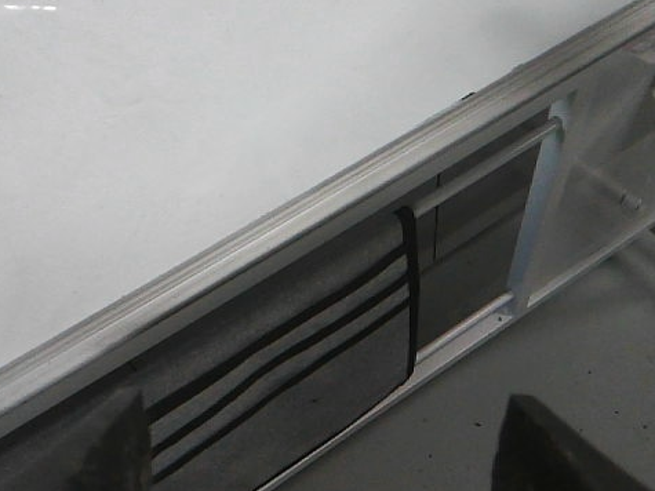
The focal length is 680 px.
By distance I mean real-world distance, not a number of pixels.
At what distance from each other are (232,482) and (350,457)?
1.729 feet

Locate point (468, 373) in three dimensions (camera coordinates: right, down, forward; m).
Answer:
(0.239, 0.217, 1.157)

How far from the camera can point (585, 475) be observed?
8.7 centimetres

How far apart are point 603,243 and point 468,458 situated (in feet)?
1.520

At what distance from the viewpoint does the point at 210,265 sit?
32.9 cm

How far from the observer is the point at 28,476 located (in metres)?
0.082

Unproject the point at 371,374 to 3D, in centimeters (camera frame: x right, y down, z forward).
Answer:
(4.0, 11.6, 61.1)

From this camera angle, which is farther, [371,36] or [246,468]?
[246,468]

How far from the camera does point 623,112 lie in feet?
1.824

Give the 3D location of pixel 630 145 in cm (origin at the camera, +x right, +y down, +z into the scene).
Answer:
(27.2, -9.0, 61.5)

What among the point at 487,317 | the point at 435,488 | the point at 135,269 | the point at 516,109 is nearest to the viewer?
the point at 135,269

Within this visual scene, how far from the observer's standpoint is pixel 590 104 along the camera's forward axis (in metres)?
0.504

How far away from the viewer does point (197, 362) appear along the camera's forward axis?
1.421ft

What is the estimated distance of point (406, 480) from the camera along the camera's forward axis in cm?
106.6

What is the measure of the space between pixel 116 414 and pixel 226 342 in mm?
344

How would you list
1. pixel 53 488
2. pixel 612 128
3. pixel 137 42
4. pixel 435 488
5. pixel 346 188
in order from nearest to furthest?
pixel 53 488 < pixel 137 42 < pixel 346 188 < pixel 612 128 < pixel 435 488

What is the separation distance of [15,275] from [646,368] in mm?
1087

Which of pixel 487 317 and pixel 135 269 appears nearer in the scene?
pixel 135 269

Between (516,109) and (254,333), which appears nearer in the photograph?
(516,109)

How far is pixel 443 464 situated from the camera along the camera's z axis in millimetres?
1075

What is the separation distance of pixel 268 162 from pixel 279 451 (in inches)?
14.40

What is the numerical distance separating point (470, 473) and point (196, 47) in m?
0.927

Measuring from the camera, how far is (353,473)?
1.080 meters
